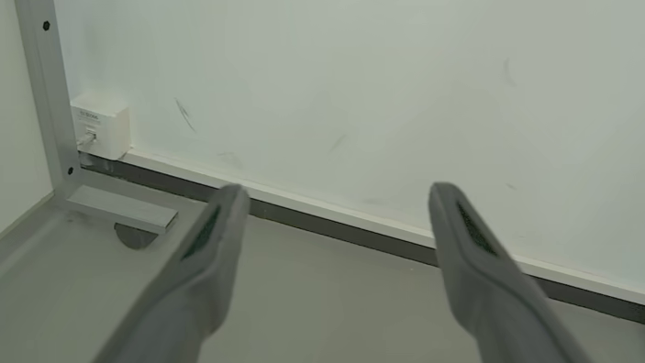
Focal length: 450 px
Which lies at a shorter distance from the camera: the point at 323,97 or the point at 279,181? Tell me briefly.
Looks like the point at 323,97.
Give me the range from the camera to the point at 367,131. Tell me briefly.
The depth is 70.1 centimeters.
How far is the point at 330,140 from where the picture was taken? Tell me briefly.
Roughly 72.5 centimeters from the viewpoint.
